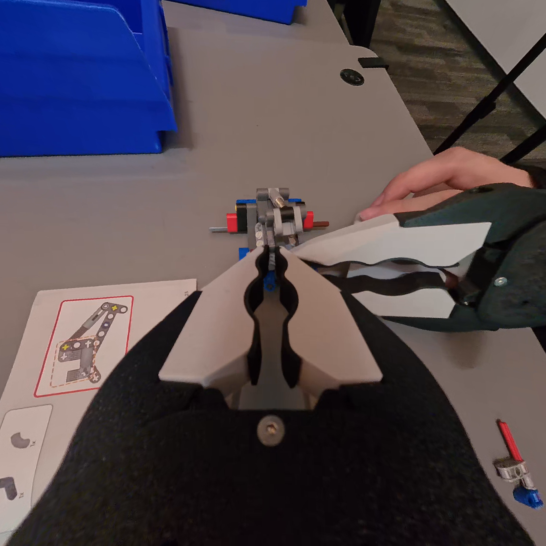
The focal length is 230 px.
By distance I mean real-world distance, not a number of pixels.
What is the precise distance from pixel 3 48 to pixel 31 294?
14.2 centimetres

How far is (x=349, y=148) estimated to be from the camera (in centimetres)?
26.3

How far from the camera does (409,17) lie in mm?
2167

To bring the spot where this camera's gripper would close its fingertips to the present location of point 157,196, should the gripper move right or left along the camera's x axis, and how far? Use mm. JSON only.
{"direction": "left", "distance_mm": 101}

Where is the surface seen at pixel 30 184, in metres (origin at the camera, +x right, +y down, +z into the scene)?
(-0.195, -0.071, 0.184)

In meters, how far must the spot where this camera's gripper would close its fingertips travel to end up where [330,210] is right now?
0.104

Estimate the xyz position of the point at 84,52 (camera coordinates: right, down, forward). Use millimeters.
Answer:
(-111, -129, 134)

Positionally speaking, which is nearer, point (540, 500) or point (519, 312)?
point (519, 312)

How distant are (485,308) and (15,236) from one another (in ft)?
1.044

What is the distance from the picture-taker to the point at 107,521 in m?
0.038

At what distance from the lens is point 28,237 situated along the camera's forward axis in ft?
0.555

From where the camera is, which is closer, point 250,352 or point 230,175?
point 250,352

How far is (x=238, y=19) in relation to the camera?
0.376 m

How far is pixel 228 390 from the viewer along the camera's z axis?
0.069 m

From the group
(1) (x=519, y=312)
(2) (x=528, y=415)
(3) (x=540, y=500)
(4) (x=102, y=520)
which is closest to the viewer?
(4) (x=102, y=520)

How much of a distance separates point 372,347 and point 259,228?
0.113 m

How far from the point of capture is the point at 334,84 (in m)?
0.303

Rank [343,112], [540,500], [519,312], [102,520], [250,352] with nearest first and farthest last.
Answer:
1. [102,520]
2. [250,352]
3. [519,312]
4. [540,500]
5. [343,112]

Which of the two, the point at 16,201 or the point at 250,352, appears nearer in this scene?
the point at 250,352

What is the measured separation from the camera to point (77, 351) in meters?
0.145

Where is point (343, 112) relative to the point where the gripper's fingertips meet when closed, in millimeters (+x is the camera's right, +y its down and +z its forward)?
(88, -185, 132)

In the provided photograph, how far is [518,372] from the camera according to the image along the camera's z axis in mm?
196

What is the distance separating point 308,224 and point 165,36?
9.59 inches

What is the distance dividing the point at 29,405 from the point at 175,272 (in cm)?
10.9

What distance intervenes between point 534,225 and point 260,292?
0.131 m

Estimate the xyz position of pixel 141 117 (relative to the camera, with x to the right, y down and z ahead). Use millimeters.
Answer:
(-102, -121, 179)

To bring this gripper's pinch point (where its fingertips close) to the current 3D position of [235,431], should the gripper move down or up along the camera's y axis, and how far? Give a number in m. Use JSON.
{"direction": "down", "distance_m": 0.049}
